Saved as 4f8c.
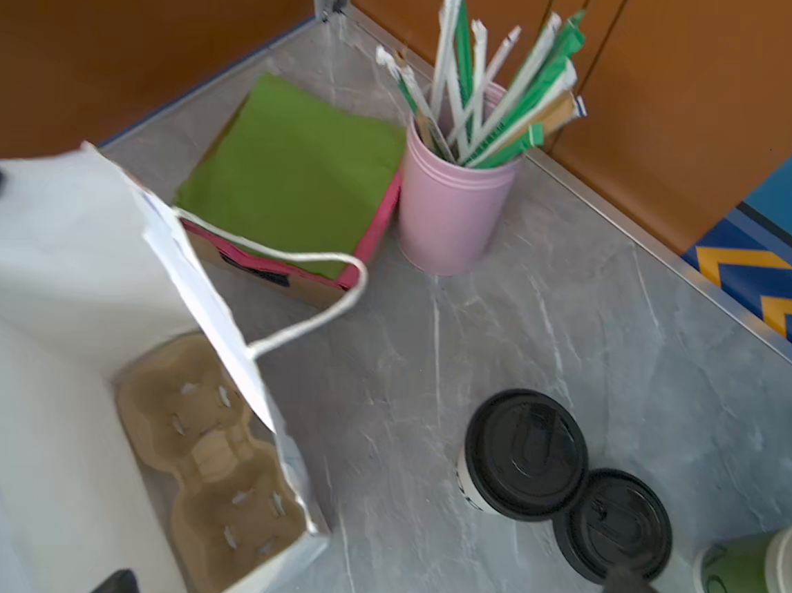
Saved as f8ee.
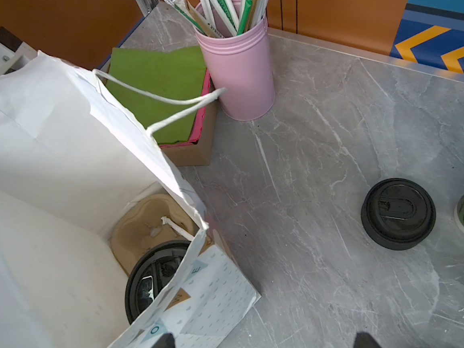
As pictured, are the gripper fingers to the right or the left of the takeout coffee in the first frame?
left
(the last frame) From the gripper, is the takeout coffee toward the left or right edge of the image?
left
